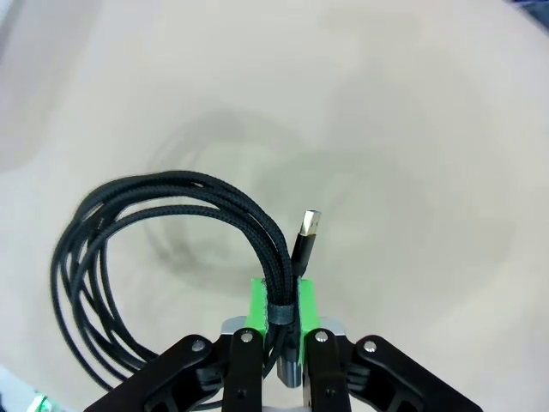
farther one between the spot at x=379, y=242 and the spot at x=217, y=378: The spot at x=379, y=242
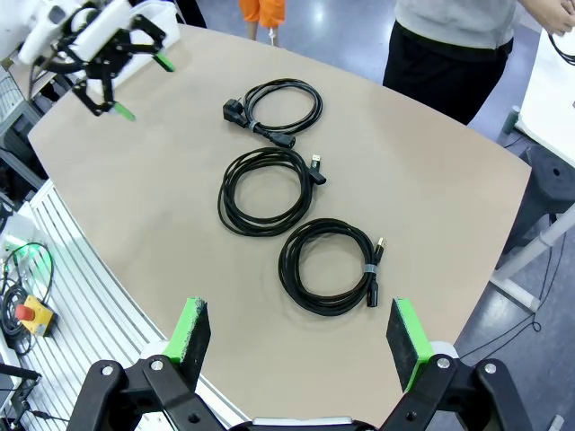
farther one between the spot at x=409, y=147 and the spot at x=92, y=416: The spot at x=409, y=147
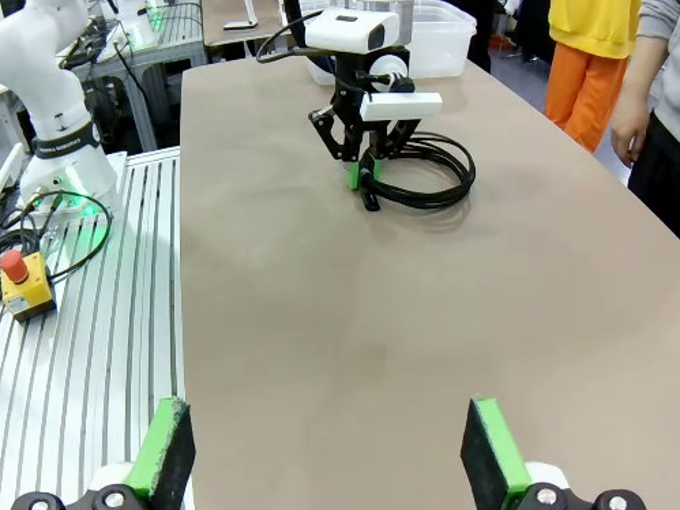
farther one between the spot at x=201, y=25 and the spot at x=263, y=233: The spot at x=201, y=25
